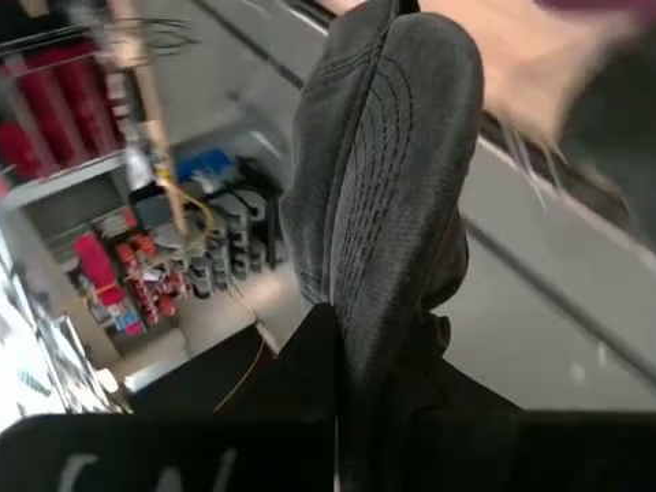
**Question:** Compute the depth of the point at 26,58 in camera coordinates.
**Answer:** Around 4.037 meters.

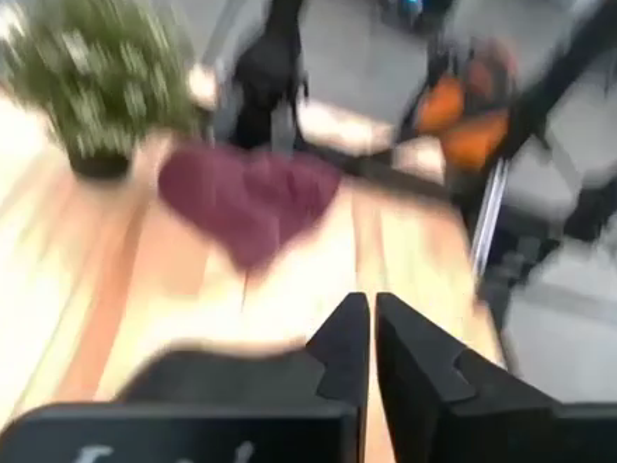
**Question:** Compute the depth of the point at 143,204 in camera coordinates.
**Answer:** Around 0.553 meters.

